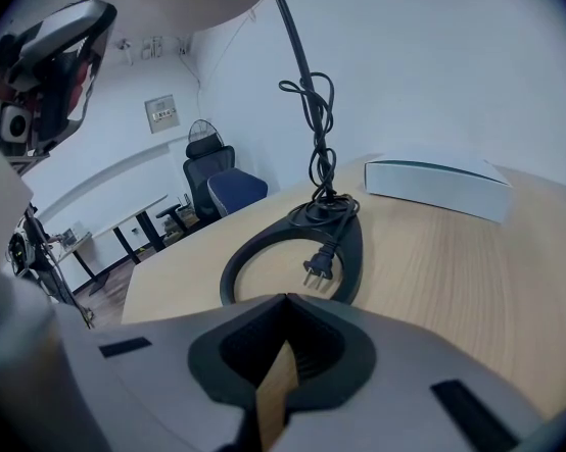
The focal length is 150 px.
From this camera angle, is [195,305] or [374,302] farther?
[195,305]

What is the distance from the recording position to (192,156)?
1190 mm

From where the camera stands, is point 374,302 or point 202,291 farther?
point 202,291

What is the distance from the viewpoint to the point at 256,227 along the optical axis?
0.278 m

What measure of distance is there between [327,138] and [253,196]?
581 millimetres

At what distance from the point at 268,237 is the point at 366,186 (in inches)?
8.51

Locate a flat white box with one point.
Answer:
(436, 186)

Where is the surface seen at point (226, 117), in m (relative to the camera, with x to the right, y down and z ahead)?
(-0.716, -1.326, 1.607)

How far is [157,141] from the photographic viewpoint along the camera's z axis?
1773 mm

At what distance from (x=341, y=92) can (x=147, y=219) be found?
2.040m

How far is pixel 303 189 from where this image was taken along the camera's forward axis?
1.326 feet

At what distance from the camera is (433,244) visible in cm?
13.1

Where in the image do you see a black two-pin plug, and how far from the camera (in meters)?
(314,264), 0.140 meters

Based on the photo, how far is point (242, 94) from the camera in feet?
3.935

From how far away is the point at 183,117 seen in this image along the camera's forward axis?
1.882 metres

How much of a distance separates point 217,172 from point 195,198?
0.297 metres

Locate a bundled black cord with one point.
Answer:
(321, 155)

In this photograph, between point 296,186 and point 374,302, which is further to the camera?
point 296,186

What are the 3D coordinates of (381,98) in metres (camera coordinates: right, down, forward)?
(0.451, -0.590, 0.501)

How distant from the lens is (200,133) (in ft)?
5.676
